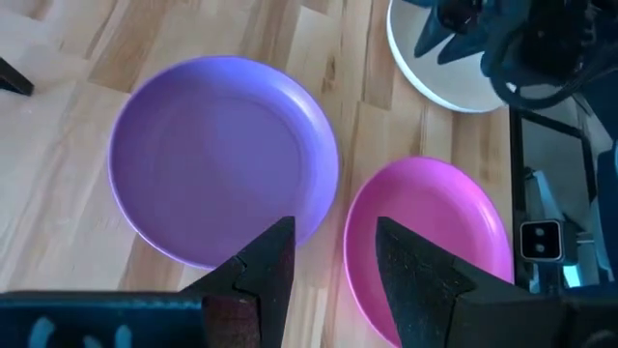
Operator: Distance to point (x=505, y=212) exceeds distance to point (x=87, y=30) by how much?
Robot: About 0.096 metres
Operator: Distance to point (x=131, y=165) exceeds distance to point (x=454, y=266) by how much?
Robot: About 0.191 metres
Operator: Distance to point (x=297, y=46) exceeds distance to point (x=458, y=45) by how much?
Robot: About 0.057 metres
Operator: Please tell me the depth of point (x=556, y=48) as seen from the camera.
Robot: About 0.202 metres
